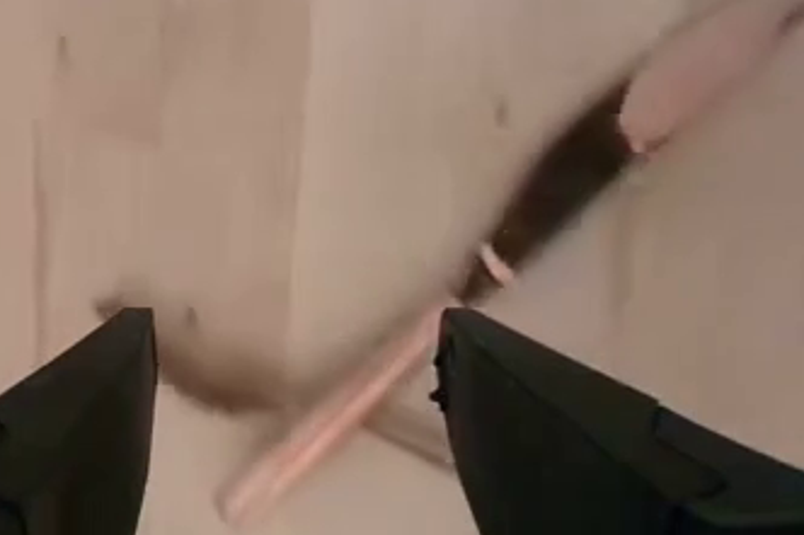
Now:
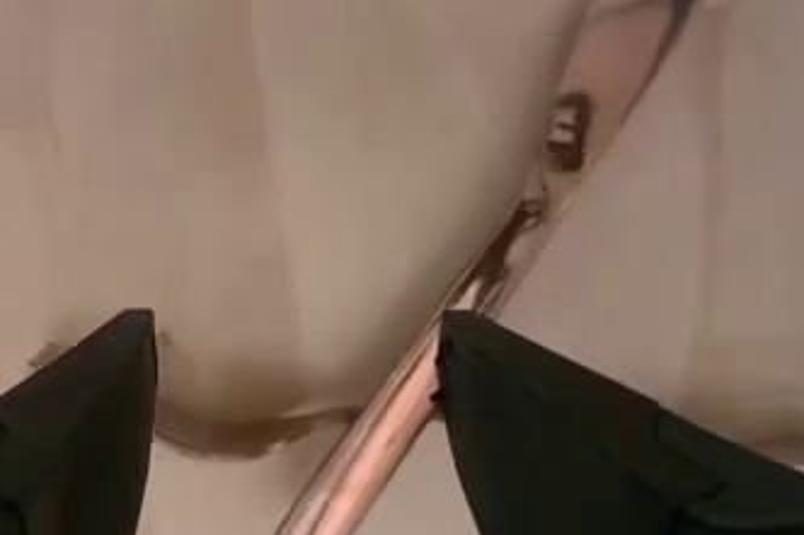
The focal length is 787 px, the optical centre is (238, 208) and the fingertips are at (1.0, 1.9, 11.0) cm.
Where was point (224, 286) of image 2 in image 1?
[241, 283]
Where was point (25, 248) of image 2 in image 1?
[115, 221]
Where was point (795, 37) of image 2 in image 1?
[695, 223]
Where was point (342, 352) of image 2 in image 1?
[315, 353]
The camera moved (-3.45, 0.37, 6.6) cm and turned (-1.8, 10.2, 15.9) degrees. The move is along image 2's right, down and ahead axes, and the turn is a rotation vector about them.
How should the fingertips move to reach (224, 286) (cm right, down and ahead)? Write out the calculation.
Match in image 1: (241, 283)
Lens distortion: small
Without the rotation = (241, 283) rotated by (1.8, -10.2, -15.9) degrees = (119, 275)
Disparity in x = 119 - 224 = -105 px
Pixels from centre = 119 - 238 = -119 px
Depth = (focal length × move right - pixels from centre × move ahead) / disparity = (787 × (-3.45) - (-119) × 6.6) / (-105) = (-2715.15 - (-785.4)) / (-105) = -1929.75 / (-105) = 18.4 cm
Right of the camera = (x - centre x) × depth / focal length = (224 - 238) × 18.4 / 787 = -0.3 cm
Down from the camera = (y - centre y) × depth / focal length = (286 - 208) × 18.4 / 787 = 1.8 cm
Offset = (right, down, depth) - fingertips = (-0.3, 1.8, 18.4) - (1.0, 1.9, 11.0) = (-1.3, -0.1, 7.4) cm
Between the fingers? no
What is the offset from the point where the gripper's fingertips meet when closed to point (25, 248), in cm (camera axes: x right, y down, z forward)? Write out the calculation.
Match in image 1: (115, 221)
Lens distortion: small
Without the rotation = (115, 221) rotated by (1.8, -10.2, -15.9) degrees = (-27, 251)
Disparity in x = -27 - 25 = -52 px
Pixels from centre = -27 - 238 = -265 px
Depth = (focal length × move right - pixels from centre × move ahead) / disparity = (787 × (-3.45) - (-265) × 6.6) / (-52) = (-2715.15 - (-1749)) / (-52) = -966.15 / (-52) = 18.6 cm
Right of the camera = (x - centre x) × depth / focal length = (25 - 238) × 18.6 / 787 = -5.0 cm
Down from the camera = (y - centre y) × depth / focal length = (248 - 208) × 18.6 / 787 = 0.9 cm
Offset = (right, down, depth) - fingertips = (-5.0, 0.9, 18.6) - (1.0, 1.9, 11.0) = (-6.0, -1.0, 7.6) cm
Between the fingers? no
